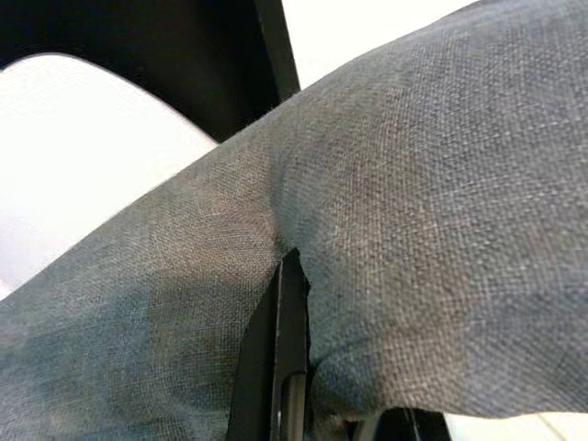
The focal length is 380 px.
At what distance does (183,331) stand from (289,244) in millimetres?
40

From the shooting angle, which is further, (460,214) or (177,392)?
(177,392)

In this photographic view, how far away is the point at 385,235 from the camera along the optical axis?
0.070 m

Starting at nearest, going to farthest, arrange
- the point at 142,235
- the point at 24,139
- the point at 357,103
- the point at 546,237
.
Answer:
the point at 546,237
the point at 357,103
the point at 142,235
the point at 24,139

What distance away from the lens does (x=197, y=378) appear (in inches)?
3.99

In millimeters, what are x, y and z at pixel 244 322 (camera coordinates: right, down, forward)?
(-15, 29, 106)

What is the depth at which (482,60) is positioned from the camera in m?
0.077

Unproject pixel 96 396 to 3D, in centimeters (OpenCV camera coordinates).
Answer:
(-6.0, 5.3, 11.2)

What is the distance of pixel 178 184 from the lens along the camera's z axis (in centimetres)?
13.0

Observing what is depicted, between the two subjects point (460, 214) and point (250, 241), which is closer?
point (460, 214)

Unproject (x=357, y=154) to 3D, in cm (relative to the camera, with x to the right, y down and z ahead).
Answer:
(1.3, -1.4, 7.9)

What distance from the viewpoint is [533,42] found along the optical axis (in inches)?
2.94

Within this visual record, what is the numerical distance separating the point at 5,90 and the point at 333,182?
0.359 metres

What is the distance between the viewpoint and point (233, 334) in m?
0.105

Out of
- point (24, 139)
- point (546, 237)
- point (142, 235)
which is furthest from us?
point (24, 139)

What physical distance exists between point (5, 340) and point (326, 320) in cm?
12.4

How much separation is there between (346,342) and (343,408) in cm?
1.2

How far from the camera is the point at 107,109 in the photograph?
37.5 cm

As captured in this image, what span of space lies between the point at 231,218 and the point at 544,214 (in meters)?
0.084

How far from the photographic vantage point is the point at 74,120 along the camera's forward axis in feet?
1.142

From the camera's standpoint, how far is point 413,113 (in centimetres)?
7.6

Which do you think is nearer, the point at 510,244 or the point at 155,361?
the point at 510,244

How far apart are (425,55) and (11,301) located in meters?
0.162
